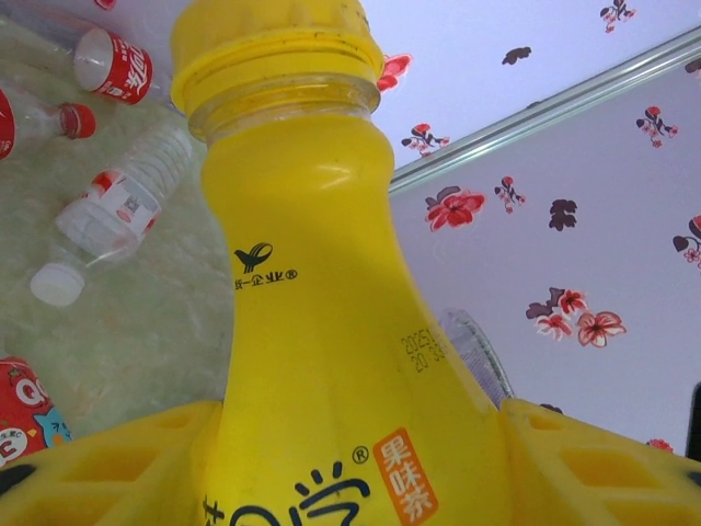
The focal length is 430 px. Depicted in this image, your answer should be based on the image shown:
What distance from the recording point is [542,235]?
0.75 m

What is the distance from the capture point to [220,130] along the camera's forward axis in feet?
0.28

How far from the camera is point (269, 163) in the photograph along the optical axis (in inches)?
3.08

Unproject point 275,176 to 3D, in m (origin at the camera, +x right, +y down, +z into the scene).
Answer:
(-0.014, -0.016, 0.078)

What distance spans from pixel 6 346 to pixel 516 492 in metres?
0.37

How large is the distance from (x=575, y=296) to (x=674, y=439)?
24.0 cm

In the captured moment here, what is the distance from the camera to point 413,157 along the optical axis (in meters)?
0.84

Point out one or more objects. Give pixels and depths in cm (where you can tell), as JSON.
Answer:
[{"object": "metal rail", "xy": [548, 110], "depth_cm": 75.7}, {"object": "red cap", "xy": [76, 119], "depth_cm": 37.9}, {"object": "red printed label", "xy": [22, 411], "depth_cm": 25.6}, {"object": "red-labelled bottle", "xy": [111, 65], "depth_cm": 41.9}, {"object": "yellow bottle", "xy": [319, 330], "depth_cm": 7.6}, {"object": "clear bottle", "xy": [115, 209]}]

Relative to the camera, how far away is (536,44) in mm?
621

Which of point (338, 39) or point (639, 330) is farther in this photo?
point (639, 330)

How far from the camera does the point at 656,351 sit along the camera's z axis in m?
0.64

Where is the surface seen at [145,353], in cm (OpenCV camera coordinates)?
(-19.5, 8.6, 40.7)

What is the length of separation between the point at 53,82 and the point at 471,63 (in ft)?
1.74

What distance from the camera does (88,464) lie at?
6.5cm

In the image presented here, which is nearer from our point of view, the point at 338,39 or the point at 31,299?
the point at 338,39

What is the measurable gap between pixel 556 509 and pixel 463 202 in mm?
810

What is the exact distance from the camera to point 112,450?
0.223ft

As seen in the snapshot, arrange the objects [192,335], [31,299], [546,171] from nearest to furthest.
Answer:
[31,299] → [192,335] → [546,171]
